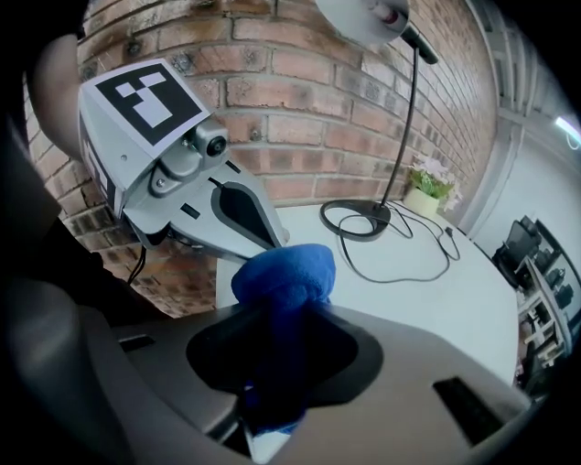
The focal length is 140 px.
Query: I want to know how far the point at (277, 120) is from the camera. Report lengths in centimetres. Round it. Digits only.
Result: 20
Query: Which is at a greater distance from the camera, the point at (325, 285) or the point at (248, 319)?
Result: point at (325, 285)
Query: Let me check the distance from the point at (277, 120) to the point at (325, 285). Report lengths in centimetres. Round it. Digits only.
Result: 26
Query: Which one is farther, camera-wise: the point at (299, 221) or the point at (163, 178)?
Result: point at (299, 221)
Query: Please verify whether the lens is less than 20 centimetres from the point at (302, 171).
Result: nope
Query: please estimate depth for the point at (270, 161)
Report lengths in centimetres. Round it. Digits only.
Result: 25
